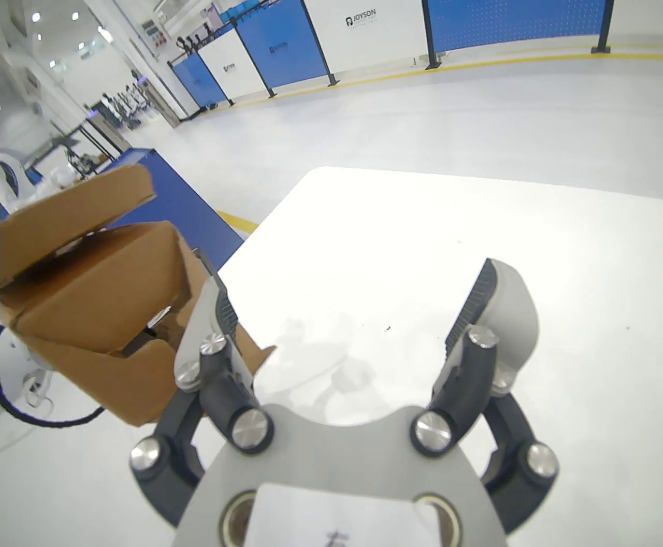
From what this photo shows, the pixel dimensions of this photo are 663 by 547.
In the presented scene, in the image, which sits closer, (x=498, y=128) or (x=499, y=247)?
(x=499, y=247)

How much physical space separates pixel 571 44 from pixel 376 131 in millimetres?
1861

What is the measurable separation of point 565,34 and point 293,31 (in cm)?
310.1

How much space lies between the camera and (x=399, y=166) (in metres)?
1.868

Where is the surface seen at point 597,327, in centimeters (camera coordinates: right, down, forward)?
(33.6, 8.7, 31.3)

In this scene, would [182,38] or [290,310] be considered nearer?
[290,310]

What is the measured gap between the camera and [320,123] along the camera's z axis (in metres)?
2.869

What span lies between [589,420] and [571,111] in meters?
2.199

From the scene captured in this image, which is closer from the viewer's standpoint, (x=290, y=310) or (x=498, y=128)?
(x=290, y=310)

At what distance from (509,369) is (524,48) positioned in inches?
134.85

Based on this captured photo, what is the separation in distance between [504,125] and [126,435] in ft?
9.935

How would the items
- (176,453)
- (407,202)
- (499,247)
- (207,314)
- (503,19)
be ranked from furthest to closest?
(503,19) > (407,202) > (499,247) > (207,314) > (176,453)

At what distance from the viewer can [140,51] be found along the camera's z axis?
421.3 cm

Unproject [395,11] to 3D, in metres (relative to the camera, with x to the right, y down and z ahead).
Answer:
(0.574, -2.646, 2.529)

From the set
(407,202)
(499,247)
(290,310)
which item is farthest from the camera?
(407,202)

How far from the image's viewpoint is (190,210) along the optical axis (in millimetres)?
1317

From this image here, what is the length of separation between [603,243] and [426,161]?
159.4cm

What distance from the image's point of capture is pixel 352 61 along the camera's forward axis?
3189mm

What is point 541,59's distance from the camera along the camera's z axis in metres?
2.154

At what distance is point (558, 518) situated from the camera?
221 mm

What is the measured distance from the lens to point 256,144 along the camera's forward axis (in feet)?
10.441

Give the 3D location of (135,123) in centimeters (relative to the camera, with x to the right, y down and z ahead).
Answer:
(-424.7, -283.3, 481.9)

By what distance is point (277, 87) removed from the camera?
4.080 m
